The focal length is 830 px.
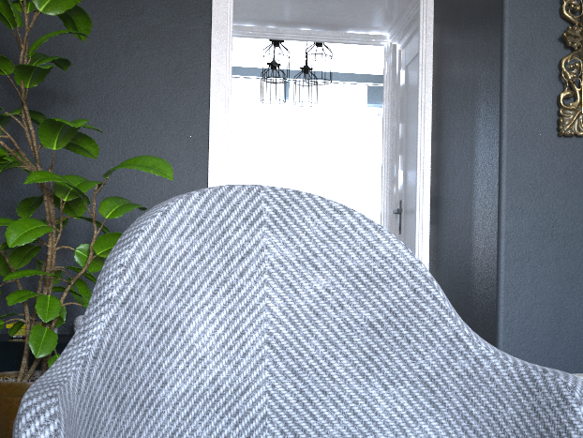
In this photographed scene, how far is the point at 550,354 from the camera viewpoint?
3160 mm

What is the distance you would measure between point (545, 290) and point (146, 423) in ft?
8.14

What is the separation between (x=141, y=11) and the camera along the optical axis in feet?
14.0

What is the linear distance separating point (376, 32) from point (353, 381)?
14.4ft

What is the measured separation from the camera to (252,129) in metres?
8.83

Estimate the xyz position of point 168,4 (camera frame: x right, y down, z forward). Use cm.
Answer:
(-61, -107, 428)

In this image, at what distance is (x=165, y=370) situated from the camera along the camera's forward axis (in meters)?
1.02

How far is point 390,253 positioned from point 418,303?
8cm

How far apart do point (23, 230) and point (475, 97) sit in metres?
1.91

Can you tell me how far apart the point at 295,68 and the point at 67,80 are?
5168 mm

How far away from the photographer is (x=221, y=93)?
4.23 metres

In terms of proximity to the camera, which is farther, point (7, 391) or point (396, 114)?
point (396, 114)

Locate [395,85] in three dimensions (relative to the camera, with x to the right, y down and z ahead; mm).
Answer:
(656, -839, 5272)

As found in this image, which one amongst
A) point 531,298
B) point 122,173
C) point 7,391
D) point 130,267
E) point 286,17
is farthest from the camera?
point 286,17

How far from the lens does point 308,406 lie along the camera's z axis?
3.64ft

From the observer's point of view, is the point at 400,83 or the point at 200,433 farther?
the point at 400,83

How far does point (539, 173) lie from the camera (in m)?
3.20

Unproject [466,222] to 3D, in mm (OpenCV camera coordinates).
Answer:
(770, 16, 3622)

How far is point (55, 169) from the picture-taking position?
4178mm

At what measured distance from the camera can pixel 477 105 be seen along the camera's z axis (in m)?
3.52

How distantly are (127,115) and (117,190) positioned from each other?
377 millimetres

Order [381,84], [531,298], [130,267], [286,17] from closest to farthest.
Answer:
1. [130,267]
2. [531,298]
3. [286,17]
4. [381,84]

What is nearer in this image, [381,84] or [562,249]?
[562,249]
